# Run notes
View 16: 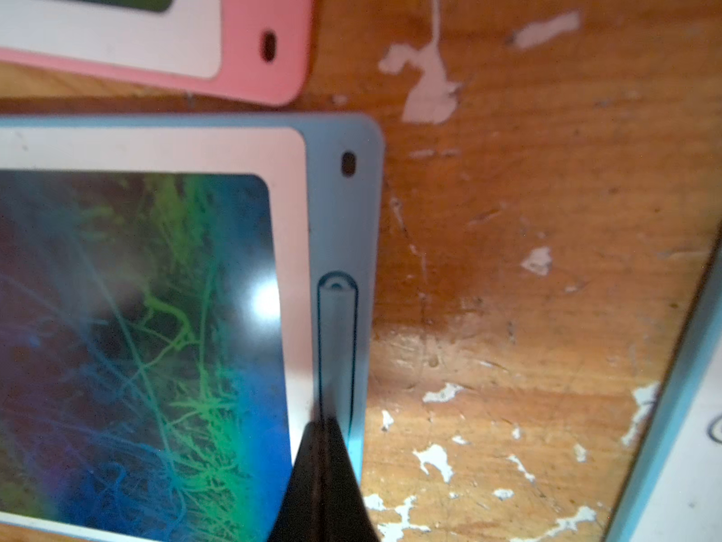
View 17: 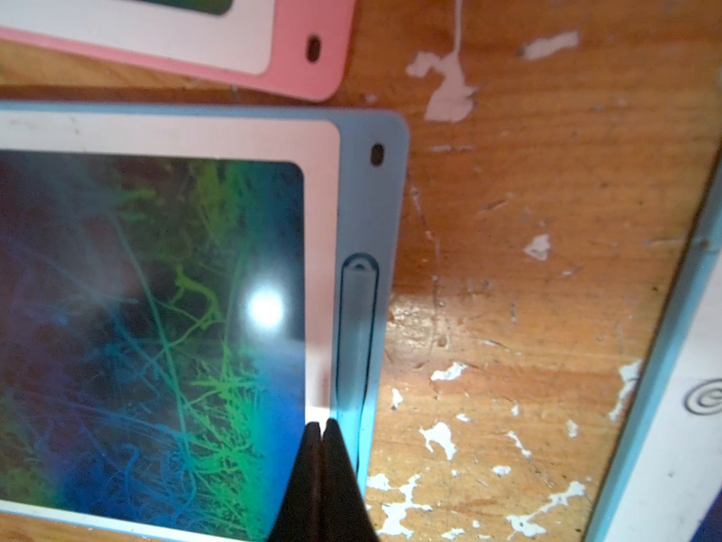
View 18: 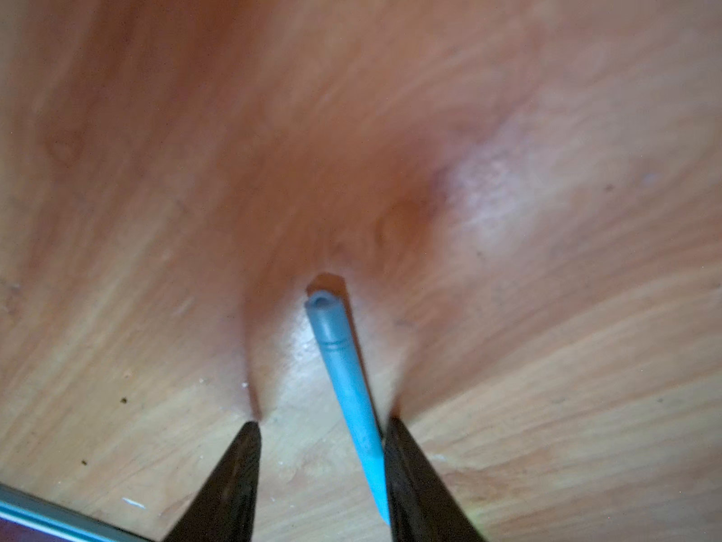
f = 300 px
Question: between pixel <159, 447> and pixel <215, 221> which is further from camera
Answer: pixel <159, 447>

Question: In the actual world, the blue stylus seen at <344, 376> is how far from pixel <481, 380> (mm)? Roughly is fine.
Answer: 36

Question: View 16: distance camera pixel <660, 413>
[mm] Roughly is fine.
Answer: 93

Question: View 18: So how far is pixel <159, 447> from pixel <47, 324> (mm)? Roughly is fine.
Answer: 59

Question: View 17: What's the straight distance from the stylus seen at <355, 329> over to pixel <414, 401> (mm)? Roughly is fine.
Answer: 39

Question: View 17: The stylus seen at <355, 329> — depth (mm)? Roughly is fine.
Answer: 92

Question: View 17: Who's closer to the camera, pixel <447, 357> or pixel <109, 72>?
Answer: pixel <109, 72>

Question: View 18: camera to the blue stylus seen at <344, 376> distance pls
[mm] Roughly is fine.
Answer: 77

